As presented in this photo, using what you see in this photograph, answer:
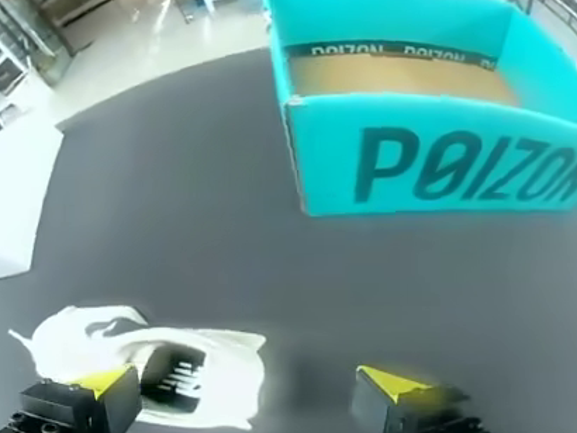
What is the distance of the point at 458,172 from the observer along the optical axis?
23.5 cm

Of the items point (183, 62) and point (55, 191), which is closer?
point (55, 191)

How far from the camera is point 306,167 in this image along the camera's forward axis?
0.238 metres

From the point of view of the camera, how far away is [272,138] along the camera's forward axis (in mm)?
370

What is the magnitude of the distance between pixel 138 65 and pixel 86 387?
2.573m

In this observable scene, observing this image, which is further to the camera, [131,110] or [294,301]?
[131,110]

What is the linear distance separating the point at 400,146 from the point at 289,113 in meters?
0.089

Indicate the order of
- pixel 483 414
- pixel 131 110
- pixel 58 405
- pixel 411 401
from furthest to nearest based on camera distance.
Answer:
pixel 131 110 → pixel 483 414 → pixel 411 401 → pixel 58 405

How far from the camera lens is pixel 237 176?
1.150 ft

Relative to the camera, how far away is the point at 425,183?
0.254 metres

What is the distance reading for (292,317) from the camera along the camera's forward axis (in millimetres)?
271

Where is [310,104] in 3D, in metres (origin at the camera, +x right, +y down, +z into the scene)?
(0.015, -0.071, 0.180)

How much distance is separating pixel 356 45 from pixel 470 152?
29.4cm

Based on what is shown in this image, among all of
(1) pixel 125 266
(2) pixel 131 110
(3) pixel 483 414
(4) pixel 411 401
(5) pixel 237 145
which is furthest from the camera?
(2) pixel 131 110

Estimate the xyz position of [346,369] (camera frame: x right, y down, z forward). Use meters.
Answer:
(0.057, 0.137, 0.244)

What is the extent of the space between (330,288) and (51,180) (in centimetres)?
50.3

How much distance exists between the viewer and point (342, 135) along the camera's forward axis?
20.4 centimetres

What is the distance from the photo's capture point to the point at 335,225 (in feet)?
1.012

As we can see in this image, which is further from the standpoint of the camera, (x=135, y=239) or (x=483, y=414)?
(x=135, y=239)

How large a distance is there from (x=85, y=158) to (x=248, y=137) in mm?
292

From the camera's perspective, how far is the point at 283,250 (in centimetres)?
30.2

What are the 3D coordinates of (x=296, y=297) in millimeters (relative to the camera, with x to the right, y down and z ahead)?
(8, 77, 279)

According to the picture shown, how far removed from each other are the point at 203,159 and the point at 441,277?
0.312 metres
